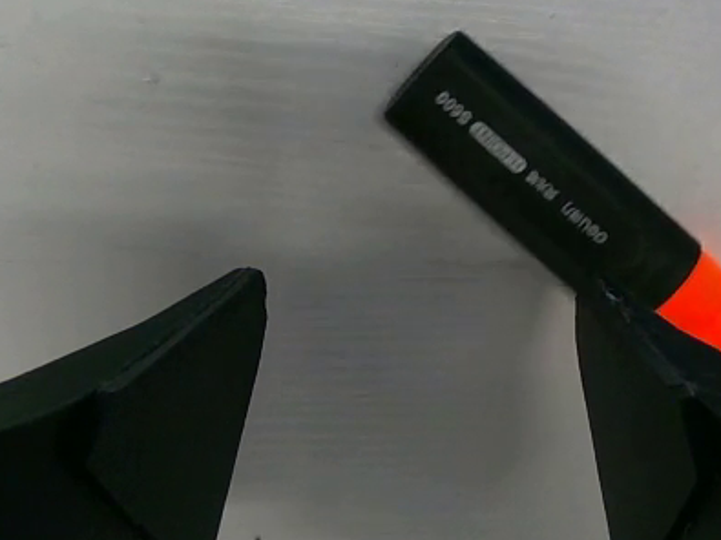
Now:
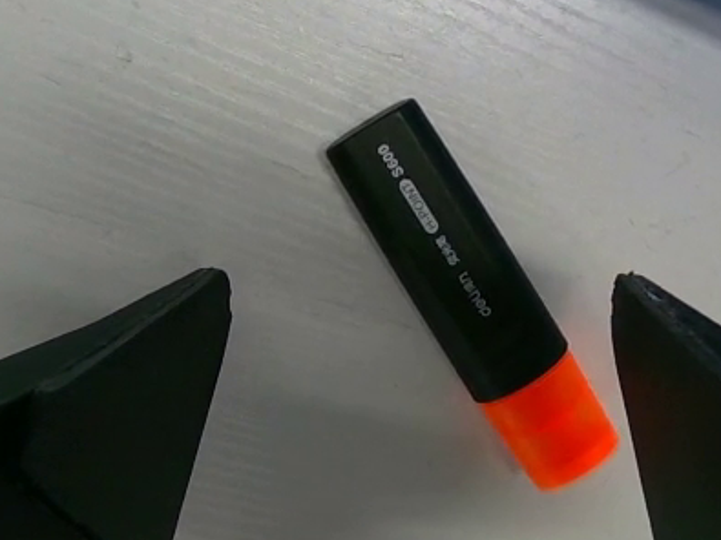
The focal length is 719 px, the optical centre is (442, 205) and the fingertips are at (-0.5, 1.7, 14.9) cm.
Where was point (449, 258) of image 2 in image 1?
[546, 192]
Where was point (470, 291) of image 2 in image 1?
[578, 221]
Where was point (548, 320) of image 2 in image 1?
[674, 227]
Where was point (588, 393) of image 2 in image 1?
out of view
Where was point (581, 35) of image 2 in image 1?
out of view
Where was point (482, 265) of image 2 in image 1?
[587, 191]
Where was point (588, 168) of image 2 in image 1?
[680, 46]
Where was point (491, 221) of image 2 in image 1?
[586, 141]
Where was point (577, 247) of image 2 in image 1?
[688, 135]
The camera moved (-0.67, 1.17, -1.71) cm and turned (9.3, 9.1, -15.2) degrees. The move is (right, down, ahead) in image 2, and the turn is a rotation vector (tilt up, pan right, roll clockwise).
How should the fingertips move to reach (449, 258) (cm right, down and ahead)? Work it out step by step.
Same point in image 1: (546, 192)
Lens distortion: small
Corrected for the turn = (546, 192) rotated by (-9.3, -9.1, 15.2) degrees = (417, 321)
Disparity in y = 321 − 258 = 63 px
Pixels from centre = 321 − 205 = 116 px
Depth = (focal length × move down − pixels from centre × move ahead) / disparity = (719 × 1.17 − 116 × (-1.71)) / 63 = (841.23 − (-198.36)) / 63 = 1039.59 / 63 = 16.5 cm
Right of the camera = (x − centre x) × depth / focal length = (449 − 442) × 16.5 / 719 = 0.2 cm
Down from the camera = (y − centre y) × depth / focal length = (258 − 205) × 16.5 / 719 = 1.2 cm
From the fingertips = (right, down, depth) − fingertips = (0.2, 1.2, 16.5) − (-0.5, 1.7, 14.9) = (0.7, -0.5, 1.6) cm
If I closed now, would that point be between the fingertips? maybe
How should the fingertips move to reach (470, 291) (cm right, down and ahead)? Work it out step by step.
Same point in image 1: (578, 221)
Lens distortion: small
Corrected for the turn = (578, 221) rotated by (-9.3, -9.1, 15.2) degrees = (440, 357)
Disparity in y = 357 − 291 = 66 px
Pixels from centre = 357 − 205 = 152 px
Depth = (focal length × move down − pixels from centre × move ahead) / disparity = (719 × 1.17 − 152 × (-1.71)) / 66 = (841.23 − (-259.92)) / 66 = 1101.15 / 66 = 16.7 cm
Right of the camera = (x − centre x) × depth / focal length = (470 − 442) × 16.7 / 719 = 0.7 cm
Down from the camera = (y − centre y) × depth / focal length = (291 − 205) × 16.7 / 719 = 2.0 cm
From the fingertips = (right, down, depth) − fingertips = (0.7, 2.0, 16.7) − (-0.5, 1.7, 14.9) = (1.2, 0.3, 1.8) cm
If I closed now, would that point be between the fingertips? maybe
